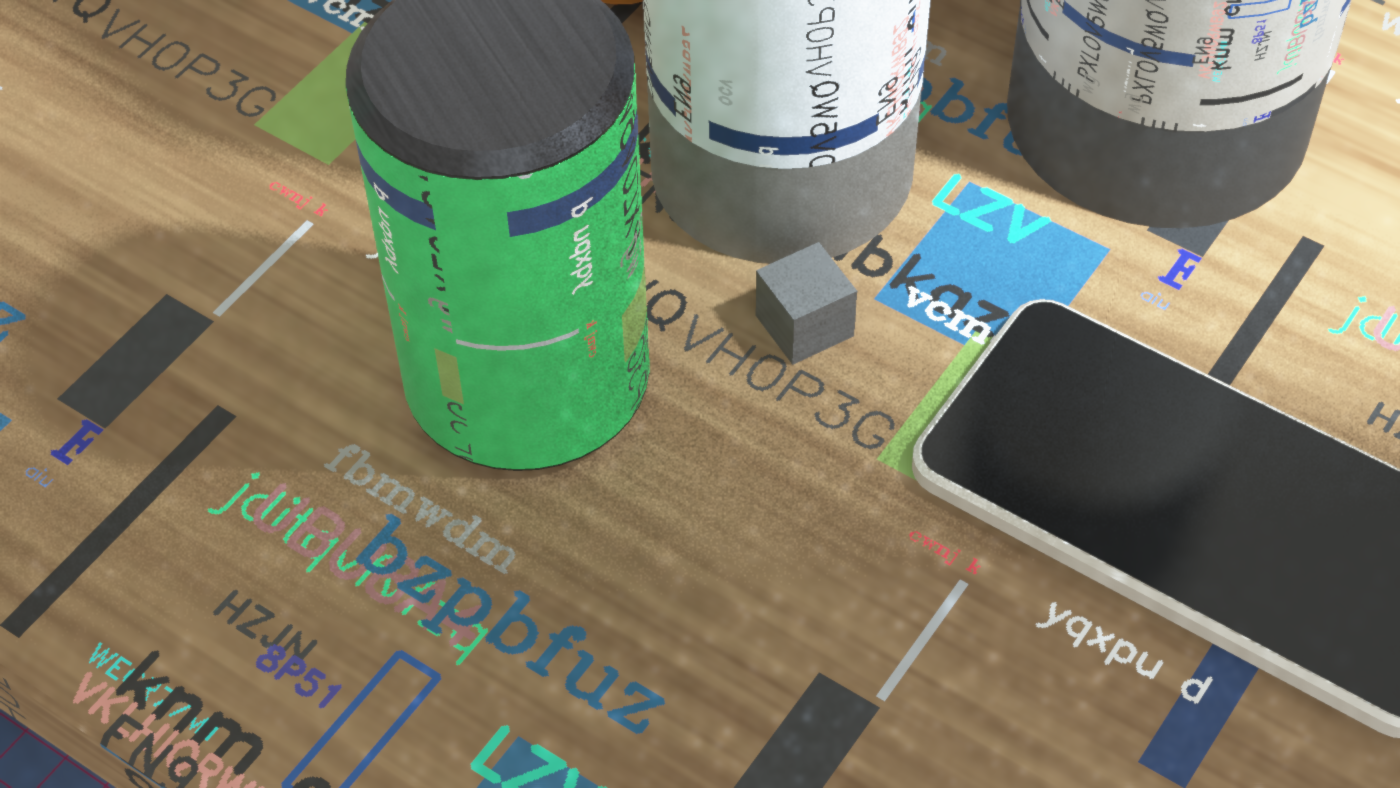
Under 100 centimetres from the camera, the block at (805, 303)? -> Yes.
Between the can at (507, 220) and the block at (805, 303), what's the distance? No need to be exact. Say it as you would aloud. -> Twelve centimetres.
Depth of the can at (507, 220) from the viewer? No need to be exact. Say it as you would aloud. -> Fifty-two centimetres.
